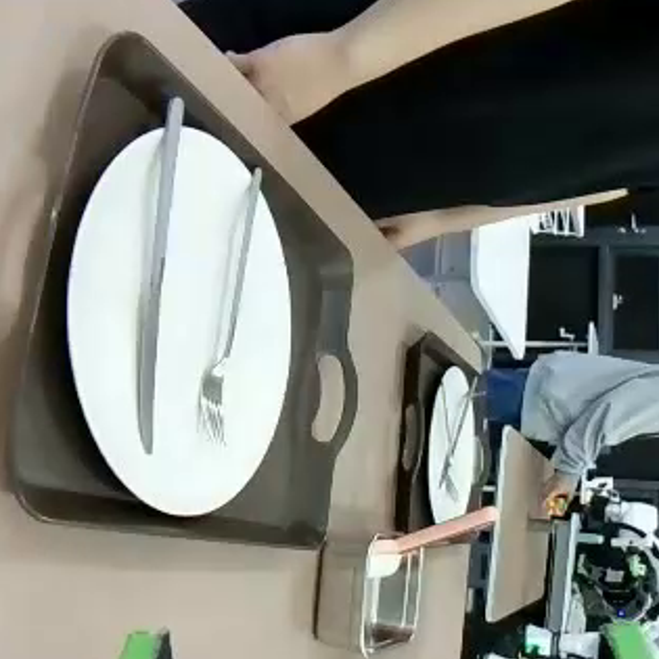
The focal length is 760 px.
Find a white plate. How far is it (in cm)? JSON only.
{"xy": [191, 475], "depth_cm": 49.8}
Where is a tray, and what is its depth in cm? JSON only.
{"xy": [65, 482], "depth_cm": 40.6}
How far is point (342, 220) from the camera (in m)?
0.751
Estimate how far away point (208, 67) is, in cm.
51.1
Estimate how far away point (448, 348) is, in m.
1.114
